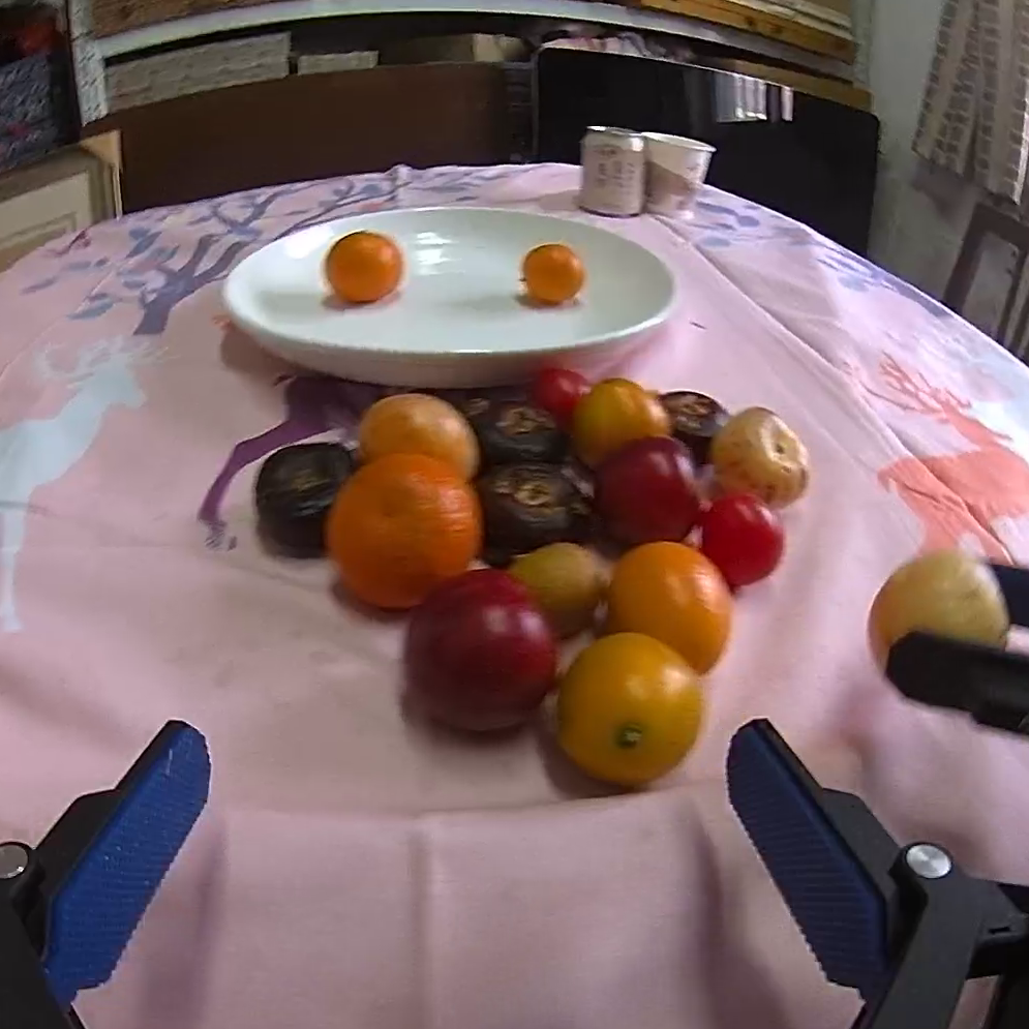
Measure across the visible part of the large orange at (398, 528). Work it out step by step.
True size ≈ 4.5 cm
Endpoints: (338, 571), (465, 482)
Size in the image = √((465 − 338)² + (571 − 482)²) = 155 px
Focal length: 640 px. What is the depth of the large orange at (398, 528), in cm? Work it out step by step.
Depth = focal length × true size / size in the image = 640 × 4.5 / 155 = 18.6 cm
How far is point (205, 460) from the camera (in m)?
0.251
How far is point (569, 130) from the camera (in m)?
1.089
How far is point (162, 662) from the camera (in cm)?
17.5
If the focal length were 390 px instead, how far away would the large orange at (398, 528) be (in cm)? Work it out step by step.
Depth = focal length × true size / size in the image = 390 × 4.5 / 155 = 11.3 cm
